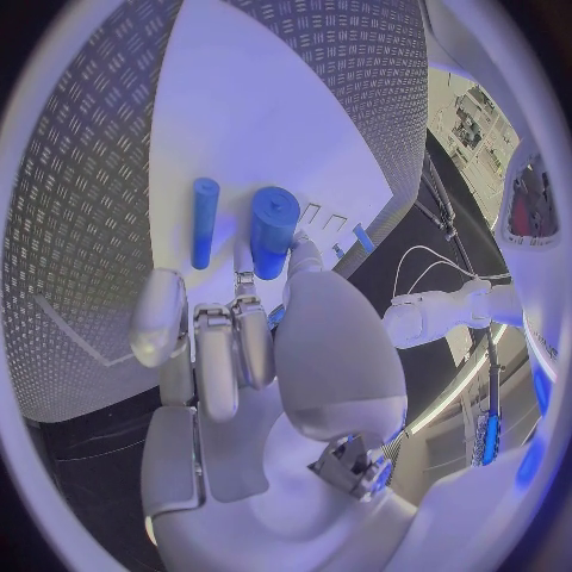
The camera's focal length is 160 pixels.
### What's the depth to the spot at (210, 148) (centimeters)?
6.6 centimeters.

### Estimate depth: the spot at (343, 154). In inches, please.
4.7 inches.

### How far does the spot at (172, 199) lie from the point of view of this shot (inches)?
2.9 inches.

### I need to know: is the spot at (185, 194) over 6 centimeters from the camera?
Yes.

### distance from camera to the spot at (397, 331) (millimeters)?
312 millimeters.

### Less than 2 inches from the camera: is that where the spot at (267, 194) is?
No.

